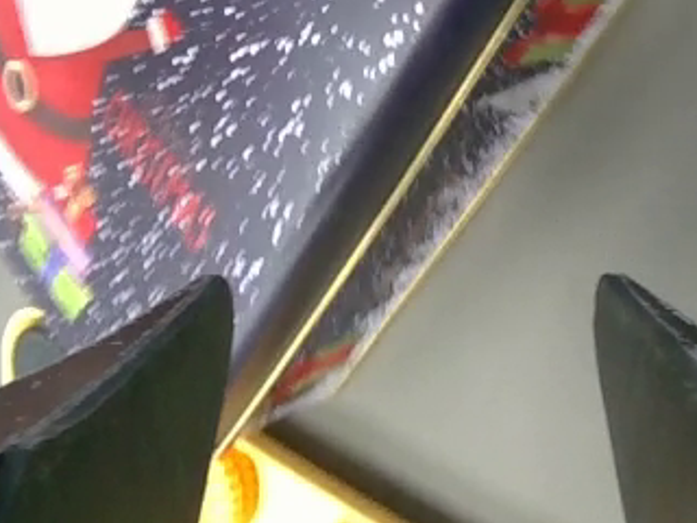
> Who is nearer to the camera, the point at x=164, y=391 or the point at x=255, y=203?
point at x=164, y=391
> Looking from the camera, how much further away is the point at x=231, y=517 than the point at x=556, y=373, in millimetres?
84
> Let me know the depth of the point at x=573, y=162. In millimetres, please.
188
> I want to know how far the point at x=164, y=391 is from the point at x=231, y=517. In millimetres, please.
189
